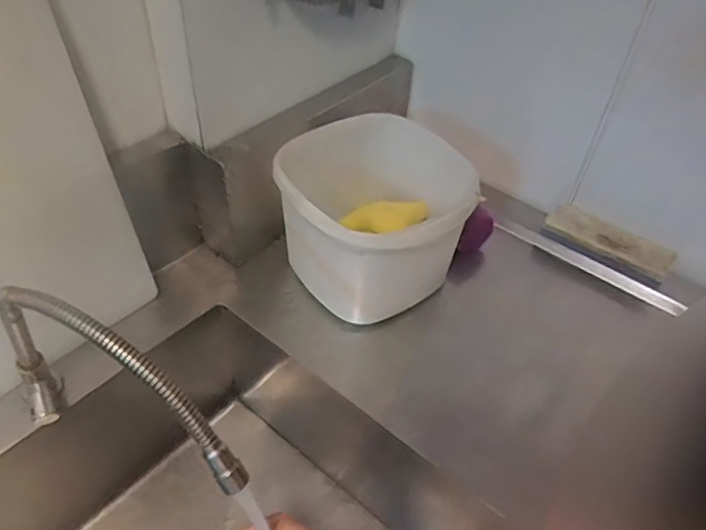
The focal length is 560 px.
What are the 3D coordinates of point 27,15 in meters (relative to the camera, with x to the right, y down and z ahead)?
(-0.294, -0.225, 0.506)

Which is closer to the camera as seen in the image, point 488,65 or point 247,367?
point 247,367

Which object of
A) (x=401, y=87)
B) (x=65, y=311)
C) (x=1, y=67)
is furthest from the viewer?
(x=401, y=87)

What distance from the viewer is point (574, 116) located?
120.3 cm

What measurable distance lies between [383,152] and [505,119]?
0.693m

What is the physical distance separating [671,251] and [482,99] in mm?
638

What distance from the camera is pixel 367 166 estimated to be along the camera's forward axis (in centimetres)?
75.6

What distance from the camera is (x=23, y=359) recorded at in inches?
21.28

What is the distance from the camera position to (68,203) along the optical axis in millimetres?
597

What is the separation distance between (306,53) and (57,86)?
0.322m

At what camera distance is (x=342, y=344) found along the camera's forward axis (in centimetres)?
69.5

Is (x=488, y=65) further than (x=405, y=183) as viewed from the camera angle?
Yes

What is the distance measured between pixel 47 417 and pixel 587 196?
2.566 ft

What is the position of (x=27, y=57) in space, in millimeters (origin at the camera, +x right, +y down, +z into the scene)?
(-303, -193, 520)

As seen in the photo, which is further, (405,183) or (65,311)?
(405,183)

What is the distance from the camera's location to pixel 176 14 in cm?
59.5

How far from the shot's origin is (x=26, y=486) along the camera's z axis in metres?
0.654

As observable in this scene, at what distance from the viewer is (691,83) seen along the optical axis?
64.2 cm

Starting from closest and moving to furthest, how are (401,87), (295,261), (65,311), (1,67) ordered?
1. (65,311)
2. (1,67)
3. (295,261)
4. (401,87)

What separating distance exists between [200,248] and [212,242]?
0.018 m

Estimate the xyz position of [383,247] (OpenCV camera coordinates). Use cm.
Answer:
(3.4, -1.9, 60.8)

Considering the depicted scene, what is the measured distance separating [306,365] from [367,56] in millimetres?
464

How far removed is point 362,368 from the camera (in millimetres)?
667
